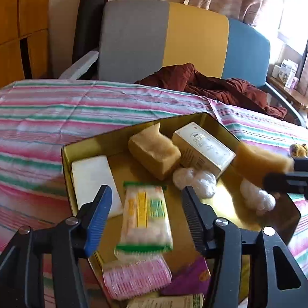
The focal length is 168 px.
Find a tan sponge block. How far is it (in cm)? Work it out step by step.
Pixel: (154, 154)
Edge pixels: (140, 131), (171, 174)
Apparent size = √((171 − 140)² + (174 − 131)²) = 53 px
Physical size ≈ 8.0 cm
Distance from the camera = focal length × physical size / apparent size = 168 × 8.0 / 53 = 25.4 cm
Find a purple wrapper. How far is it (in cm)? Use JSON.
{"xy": [190, 279], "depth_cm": 12.1}
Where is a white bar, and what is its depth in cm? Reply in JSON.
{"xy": [93, 181], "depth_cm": 21.9}
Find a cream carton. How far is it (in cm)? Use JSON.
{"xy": [203, 149], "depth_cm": 23.9}
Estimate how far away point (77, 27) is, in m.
0.816
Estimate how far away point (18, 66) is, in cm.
70.7
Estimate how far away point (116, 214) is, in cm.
19.6
